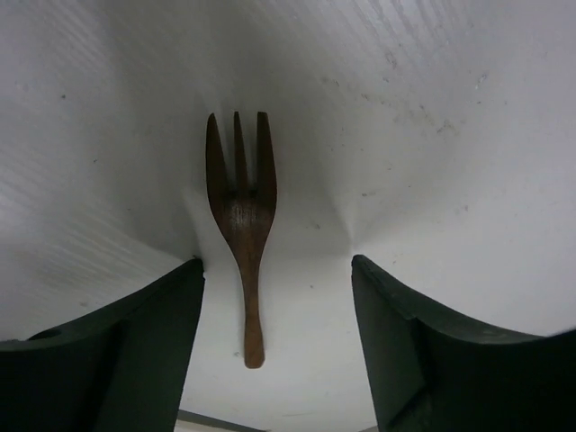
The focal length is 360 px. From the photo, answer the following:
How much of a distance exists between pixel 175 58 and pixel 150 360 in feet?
0.26

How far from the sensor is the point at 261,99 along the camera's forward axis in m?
0.10

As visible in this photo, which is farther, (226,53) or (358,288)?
(358,288)

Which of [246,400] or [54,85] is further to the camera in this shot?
[246,400]

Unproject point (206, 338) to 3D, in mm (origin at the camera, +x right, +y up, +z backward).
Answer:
(-45, -65, -191)

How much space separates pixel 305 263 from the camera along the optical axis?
0.16 metres

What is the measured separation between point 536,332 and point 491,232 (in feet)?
0.46

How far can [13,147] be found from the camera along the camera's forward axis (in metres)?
0.10

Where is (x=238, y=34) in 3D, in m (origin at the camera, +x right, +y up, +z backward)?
(-0.013, 0.047, -0.090)

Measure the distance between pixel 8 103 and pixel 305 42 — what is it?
0.08m

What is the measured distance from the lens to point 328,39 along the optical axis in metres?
0.09

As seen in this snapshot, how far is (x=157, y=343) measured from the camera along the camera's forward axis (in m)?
0.10

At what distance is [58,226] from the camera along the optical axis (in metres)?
0.12

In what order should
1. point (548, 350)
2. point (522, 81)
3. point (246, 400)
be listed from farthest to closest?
1. point (246, 400)
2. point (522, 81)
3. point (548, 350)

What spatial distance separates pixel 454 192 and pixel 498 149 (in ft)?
0.07

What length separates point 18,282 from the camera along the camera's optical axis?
14.2cm

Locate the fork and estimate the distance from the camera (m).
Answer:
(241, 211), 0.124 m

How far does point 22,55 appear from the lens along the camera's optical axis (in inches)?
3.42
